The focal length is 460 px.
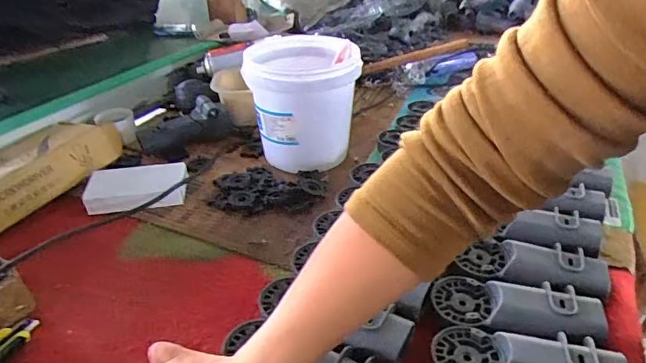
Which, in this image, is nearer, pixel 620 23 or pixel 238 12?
pixel 620 23

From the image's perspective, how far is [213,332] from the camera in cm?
49.5

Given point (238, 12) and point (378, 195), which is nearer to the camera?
point (378, 195)

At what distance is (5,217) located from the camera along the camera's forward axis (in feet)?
2.00

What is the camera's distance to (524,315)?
1.485ft

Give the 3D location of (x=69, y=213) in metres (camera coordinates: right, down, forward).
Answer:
(-0.361, 0.045, 0.661)

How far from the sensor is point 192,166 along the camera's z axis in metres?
0.75

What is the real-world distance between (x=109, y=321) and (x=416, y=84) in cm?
80.0

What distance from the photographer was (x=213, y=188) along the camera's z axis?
715mm

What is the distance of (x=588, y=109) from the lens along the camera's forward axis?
216 mm

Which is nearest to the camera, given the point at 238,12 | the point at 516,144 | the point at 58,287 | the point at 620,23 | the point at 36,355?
the point at 620,23

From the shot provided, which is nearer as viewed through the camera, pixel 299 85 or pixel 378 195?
pixel 378 195

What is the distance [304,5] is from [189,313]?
106.0 cm

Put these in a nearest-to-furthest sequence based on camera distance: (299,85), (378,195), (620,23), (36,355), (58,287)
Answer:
(620,23) < (378,195) < (36,355) < (58,287) < (299,85)

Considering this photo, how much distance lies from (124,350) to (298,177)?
343 mm

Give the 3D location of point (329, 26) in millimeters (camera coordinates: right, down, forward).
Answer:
(19, -440, 1320)

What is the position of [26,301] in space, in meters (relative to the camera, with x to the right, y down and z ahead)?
(-0.326, 0.132, 0.511)

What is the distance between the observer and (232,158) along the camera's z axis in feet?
2.56

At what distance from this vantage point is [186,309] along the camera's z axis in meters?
0.53

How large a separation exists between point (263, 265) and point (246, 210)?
104 mm

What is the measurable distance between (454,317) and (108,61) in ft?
3.15

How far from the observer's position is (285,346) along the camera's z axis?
293mm

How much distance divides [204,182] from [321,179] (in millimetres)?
183
